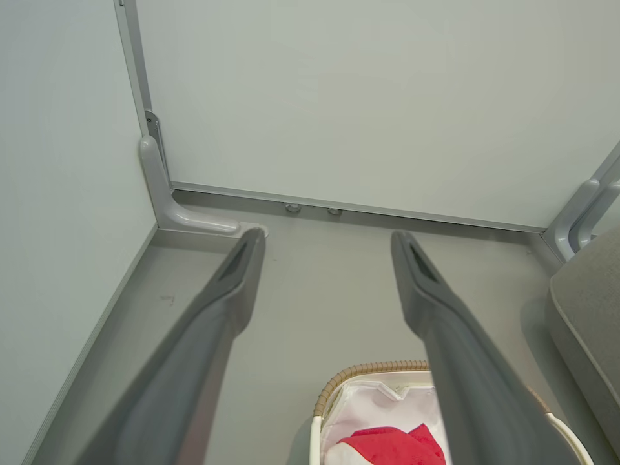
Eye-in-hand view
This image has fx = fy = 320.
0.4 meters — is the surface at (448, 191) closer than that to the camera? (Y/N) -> N.
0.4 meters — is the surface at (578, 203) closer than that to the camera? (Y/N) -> N.
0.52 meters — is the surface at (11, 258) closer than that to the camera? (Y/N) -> Y.
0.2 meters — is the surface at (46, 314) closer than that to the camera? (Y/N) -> N.
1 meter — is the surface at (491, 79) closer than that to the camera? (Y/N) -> Y.
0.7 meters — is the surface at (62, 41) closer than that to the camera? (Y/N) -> Y.
